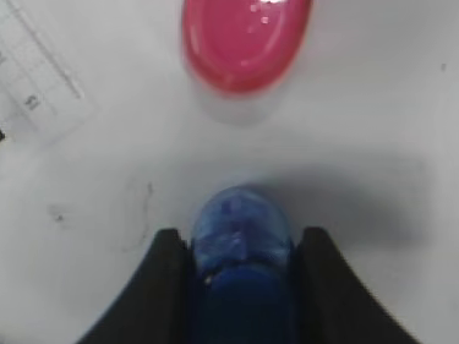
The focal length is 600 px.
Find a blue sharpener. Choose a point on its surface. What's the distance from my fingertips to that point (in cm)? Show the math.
Where the fingertips would meet: pixel (237, 245), depth ≈ 12.1 cm
Blue sharpener: pixel (241, 318), depth ≈ 9.9 cm
Forward = object depth - fingertip depth = 9.9 - 12.1 = -2.2 cm
Right of the fingertips ≈ 0.1 cm
Down from the fingertips ≈ 0.7 cm
Straight-line distance = √(forward² + right² + down²) = √((-2.2)² + 0.1² + 0.7²) = 2.3 cm
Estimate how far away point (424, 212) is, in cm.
13.2
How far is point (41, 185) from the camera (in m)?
0.129
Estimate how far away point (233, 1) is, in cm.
8.8
